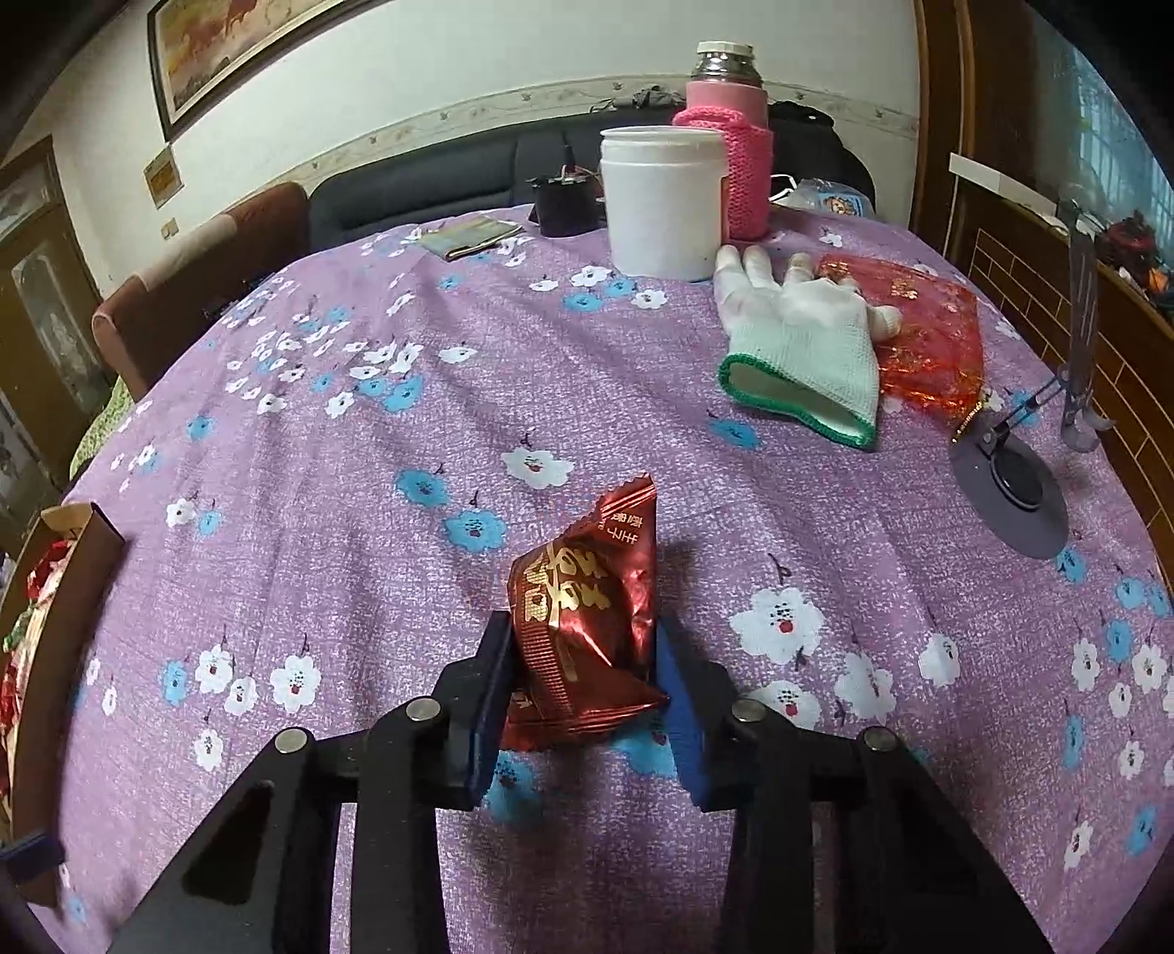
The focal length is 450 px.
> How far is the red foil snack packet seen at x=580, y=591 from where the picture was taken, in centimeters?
10.8
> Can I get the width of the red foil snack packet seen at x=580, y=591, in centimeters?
3.6
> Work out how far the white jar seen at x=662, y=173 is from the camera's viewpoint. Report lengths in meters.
0.213
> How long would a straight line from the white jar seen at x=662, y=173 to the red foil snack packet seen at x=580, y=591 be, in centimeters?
24.8
